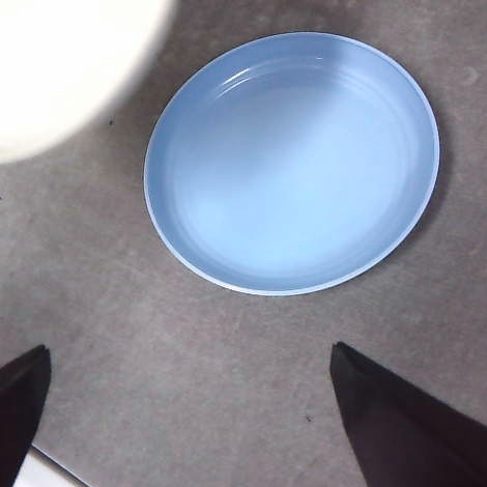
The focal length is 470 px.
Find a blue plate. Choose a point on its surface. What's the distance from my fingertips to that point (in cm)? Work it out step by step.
Where the fingertips would meet: pixel (194, 359), depth: about 12.3 cm
Blue plate: pixel (293, 155), depth: about 34.6 cm
Ahead = object depth - fingertip depth = 34.6 - 12.3 = 22.3 cm
Right of the fingertips: about 7.5 cm
Down from the fingertips: about -9.7 cm
Total distance = sqrt(ahead^2 + right^2 + down^2) = sqrt(22.3^2 + 7.5^2 + (-9.7)^2) = 25.4 cm
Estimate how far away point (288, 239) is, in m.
0.326
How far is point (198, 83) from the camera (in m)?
0.367
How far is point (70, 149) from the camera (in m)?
0.412
